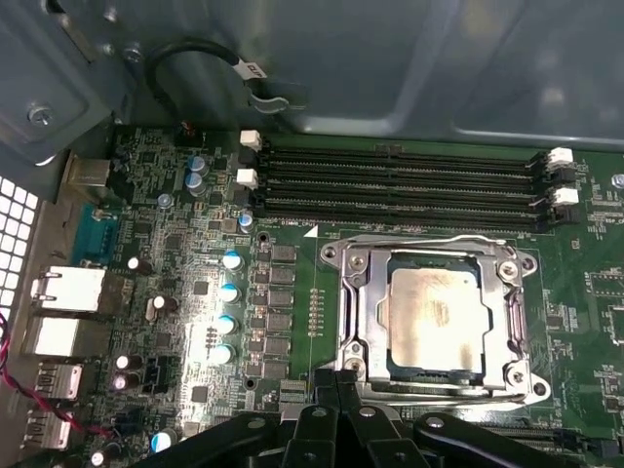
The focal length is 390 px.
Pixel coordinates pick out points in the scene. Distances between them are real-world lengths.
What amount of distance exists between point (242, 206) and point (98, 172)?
0.063 meters

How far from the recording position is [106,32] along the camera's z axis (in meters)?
0.136

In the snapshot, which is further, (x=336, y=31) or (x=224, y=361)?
(x=224, y=361)

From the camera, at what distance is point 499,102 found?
171 millimetres

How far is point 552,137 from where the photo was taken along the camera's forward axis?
194 millimetres

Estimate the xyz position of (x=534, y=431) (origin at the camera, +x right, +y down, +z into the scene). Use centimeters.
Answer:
(9.6, 8.2, 16.2)

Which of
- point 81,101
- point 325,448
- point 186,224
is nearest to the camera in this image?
point 325,448

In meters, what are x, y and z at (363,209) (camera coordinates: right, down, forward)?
(0.026, -0.014, 0.188)

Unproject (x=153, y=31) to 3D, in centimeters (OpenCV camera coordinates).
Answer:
(-5.8, -7.6, 14.2)

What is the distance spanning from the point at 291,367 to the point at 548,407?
113 mm

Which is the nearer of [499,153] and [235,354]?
[235,354]

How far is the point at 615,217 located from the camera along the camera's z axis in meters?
0.190

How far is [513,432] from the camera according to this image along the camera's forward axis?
162mm

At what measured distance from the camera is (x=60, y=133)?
5.45 inches

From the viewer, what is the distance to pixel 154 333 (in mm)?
173

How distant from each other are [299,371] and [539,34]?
159 mm

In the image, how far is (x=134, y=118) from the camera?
0.194 metres

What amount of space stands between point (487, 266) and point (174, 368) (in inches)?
5.82

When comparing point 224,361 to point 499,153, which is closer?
point 224,361

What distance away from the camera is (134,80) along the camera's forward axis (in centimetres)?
16.1

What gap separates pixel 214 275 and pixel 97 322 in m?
0.052

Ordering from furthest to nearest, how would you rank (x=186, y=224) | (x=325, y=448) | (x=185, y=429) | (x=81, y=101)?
(x=186, y=224) > (x=185, y=429) > (x=81, y=101) > (x=325, y=448)

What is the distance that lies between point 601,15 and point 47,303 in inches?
8.63
